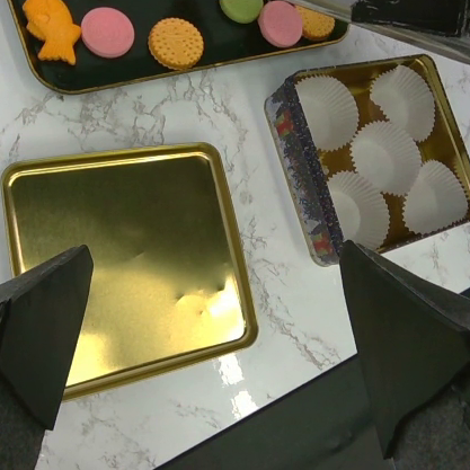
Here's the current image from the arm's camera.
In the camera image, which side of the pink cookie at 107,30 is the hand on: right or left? right
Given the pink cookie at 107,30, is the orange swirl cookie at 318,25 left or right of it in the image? right
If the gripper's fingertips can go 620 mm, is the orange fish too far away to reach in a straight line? no
